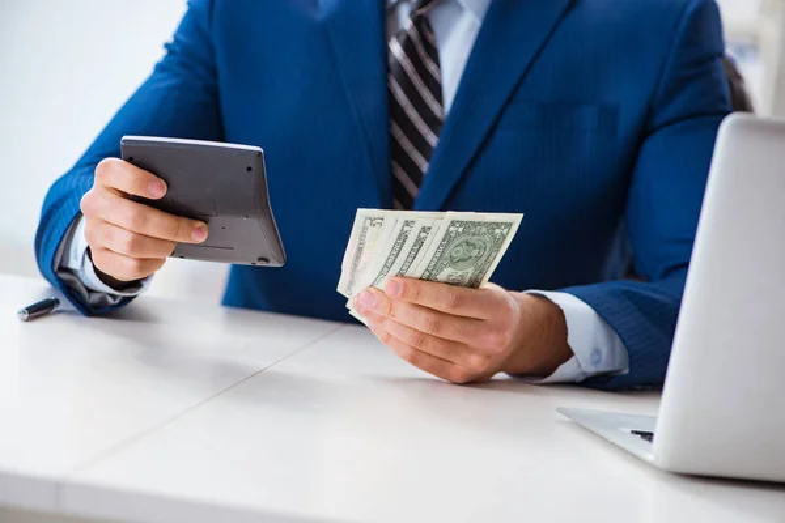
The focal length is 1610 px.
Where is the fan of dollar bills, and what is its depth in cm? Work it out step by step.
Pixel: (424, 247)
Edges: (343, 259), (513, 237)
Size in the image = √((513 − 343)² + (259 − 237)²) = 171 px
Actual size ≈ 12.8 cm
Distance = focal length × actual size ÷ size in the image = 1610 × 12.8 ÷ 171 = 120.5 cm
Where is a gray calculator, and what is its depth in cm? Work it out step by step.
Pixel: (213, 196)
Edges: (124, 136), (285, 260)
Size in the image = √((285 − 124)² + (260 − 136)²) = 203 px
Actual size ≈ 16.0 cm
Distance = focal length × actual size ÷ size in the image = 1610 × 16.0 ÷ 203 = 126.9 cm
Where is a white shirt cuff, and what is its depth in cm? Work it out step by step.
Pixel: (585, 343)
Edges: (561, 293), (601, 374)
Size in the image = √((601 − 561)² + (374 − 293)²) = 90 px
Actual size ≈ 7.4 cm
Distance = focal length × actual size ÷ size in the image = 1610 × 7.4 ÷ 90 = 132.4 cm
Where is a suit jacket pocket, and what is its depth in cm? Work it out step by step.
Pixel: (559, 118)
Edges: (501, 117), (616, 119)
Size in the image = √((616 − 501)² + (119 − 117)²) = 115 px
Actual size ≈ 11.2 cm
Distance = focal length × actual size ÷ size in the image = 1610 × 11.2 ÷ 115 = 156.8 cm
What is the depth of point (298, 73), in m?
1.59
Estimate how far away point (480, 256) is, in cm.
121.9
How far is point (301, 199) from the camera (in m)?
1.59
